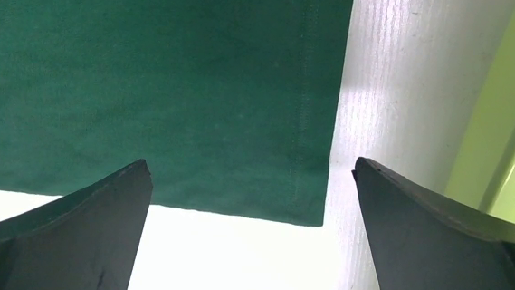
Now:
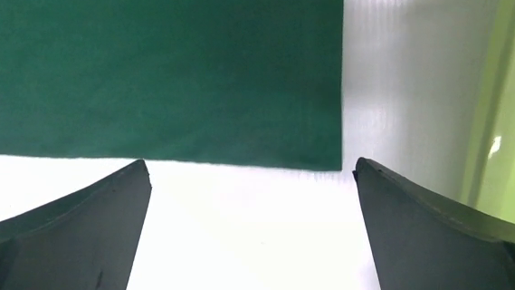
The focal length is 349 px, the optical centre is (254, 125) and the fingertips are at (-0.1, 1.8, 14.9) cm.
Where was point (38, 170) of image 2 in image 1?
[12, 203]
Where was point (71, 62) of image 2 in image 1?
[56, 104]
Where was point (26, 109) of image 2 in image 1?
[2, 144]
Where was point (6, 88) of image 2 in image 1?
out of view
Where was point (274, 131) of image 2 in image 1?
[262, 187]
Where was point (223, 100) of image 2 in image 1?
[215, 156]
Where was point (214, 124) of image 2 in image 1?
[204, 177]
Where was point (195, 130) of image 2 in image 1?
[184, 181]
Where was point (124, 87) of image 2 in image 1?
[113, 135]
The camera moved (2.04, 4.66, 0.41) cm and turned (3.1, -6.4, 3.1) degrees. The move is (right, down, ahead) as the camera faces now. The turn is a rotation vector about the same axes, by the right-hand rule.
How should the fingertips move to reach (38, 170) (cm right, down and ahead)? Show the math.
Match in image 1: (12, 203)
Lens distortion: small
With the camera's turn undone = (12, 203) rotated by (-3.1, 6.4, -3.1) degrees = (68, 229)
Parallax in y = 229 − 170 = 59 px
Pixels from centre = 229 − 125 = 104 px
Depth = (focal length × move down − pixels from centre × move ahead) / parallax = (349 × 4.66 − 104 × 0.41) / 59 = (1626.34 − 42.64) / 59 = 1583.7 / 59 = 26.8 cm
Right of the camera ≈ -16.7 cm
Down from the camera ≈ 3.5 cm
Offset = (right, down, depth) − fingertips = (-16.7, 3.5, 26.8) − (-0.1, 1.8, 14.9) = (-16.6, 1.7, 11.9) cm
Between the fingers? no
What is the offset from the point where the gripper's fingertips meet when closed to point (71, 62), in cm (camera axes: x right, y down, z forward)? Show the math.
Match in image 1: (56, 104)
Lens distortion: small
With the camera's turn undone = (56, 104) rotated by (-3.1, 6.4, -3.1) degrees = (105, 133)
Parallax in y = 133 − 62 = 71 px
Pixels from centre = 133 − 125 = 8 px
Depth = (focal length × move down − pixels from centre × move ahead) / parallax = (349 × 4.66 − 8 × 0.41) / 71 = (1626.34 − 3.28) / 71 = 1623.06 / 71 = 22.9 cm
Right of the camera = (x − centre x) × depth / focal length = (71 − 254) × 22.9 / 349 = -12.0 cm
Down from the camera = (y − centre y) × depth / focal length = (62 − 125) × 22.9 / 349 = -4.1 cm
Offset = (right, down, depth) − fingertips = (-12.0, -4.1, 22.9) − (-0.1, 1.8, 14.9) = (-11.9, -5.9, 8.0) cm
Between the fingers? no
